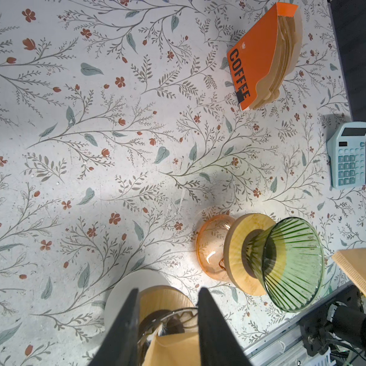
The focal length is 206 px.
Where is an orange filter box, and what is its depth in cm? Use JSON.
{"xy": [252, 60], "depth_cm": 36.1}
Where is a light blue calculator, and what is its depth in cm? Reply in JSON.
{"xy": [348, 154], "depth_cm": 49.5}
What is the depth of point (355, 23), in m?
0.573
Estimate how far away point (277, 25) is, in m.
0.311
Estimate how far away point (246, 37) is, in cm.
36.0
